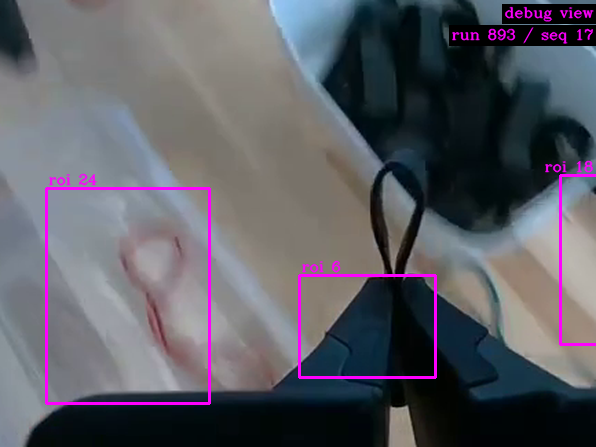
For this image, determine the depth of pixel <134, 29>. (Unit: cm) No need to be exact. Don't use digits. thirty-five centimetres
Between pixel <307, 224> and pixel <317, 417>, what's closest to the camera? pixel <317, 417>
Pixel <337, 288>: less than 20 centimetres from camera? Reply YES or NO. NO
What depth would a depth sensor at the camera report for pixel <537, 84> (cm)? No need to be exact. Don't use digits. twenty-four centimetres
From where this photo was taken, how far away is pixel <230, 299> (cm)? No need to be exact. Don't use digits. twenty-eight centimetres
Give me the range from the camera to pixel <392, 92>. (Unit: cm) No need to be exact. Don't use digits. twenty-five centimetres
